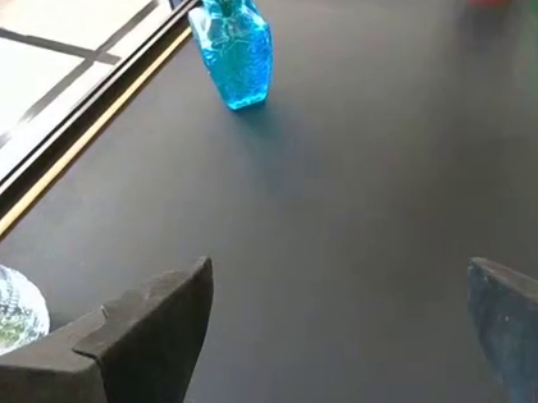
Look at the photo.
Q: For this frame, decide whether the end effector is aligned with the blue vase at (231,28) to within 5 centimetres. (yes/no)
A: No.
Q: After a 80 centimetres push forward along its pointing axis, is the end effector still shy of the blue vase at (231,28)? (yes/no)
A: No.
